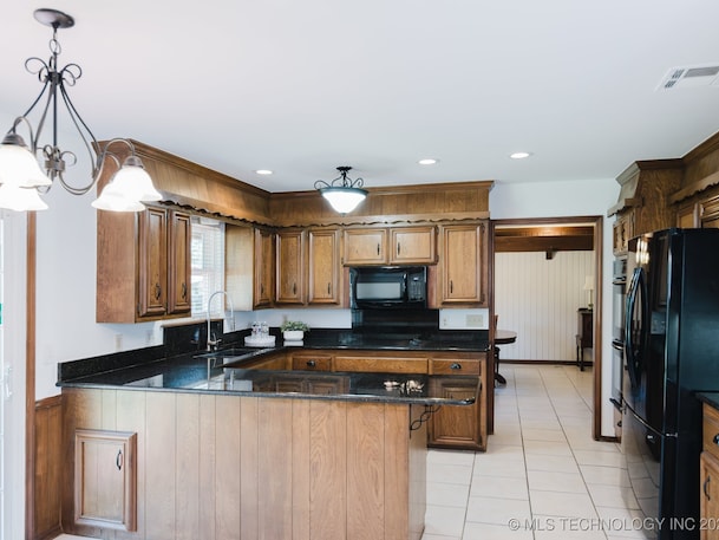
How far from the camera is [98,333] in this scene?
11.0 ft

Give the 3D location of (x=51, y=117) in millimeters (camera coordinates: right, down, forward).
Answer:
(-1763, -871, 2959)

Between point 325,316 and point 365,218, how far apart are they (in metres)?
1.20

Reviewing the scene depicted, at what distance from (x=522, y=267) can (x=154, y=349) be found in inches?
281

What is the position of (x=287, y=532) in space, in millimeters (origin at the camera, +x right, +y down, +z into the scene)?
(-375, 1364, 2693)

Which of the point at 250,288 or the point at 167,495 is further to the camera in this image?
the point at 250,288

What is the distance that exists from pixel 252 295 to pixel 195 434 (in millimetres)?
2076

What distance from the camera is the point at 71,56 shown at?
208 centimetres

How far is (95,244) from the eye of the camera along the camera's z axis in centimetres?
332

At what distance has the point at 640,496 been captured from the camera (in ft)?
9.80

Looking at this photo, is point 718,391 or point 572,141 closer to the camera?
point 718,391

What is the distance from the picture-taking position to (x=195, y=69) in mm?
2212

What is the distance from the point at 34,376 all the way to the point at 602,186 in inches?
182

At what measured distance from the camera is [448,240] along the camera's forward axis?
4814mm

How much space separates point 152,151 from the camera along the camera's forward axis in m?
3.45

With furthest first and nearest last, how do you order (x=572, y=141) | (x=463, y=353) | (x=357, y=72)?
(x=463, y=353) → (x=572, y=141) → (x=357, y=72)

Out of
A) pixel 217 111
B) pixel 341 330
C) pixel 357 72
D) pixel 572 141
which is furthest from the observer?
pixel 341 330

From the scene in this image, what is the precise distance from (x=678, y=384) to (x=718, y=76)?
1465 millimetres

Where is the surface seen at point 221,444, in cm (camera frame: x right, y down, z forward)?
(-75, 94, 279)

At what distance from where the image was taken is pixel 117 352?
3.50m

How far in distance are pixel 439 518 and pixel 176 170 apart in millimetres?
2974

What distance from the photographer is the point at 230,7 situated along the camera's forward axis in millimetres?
1716
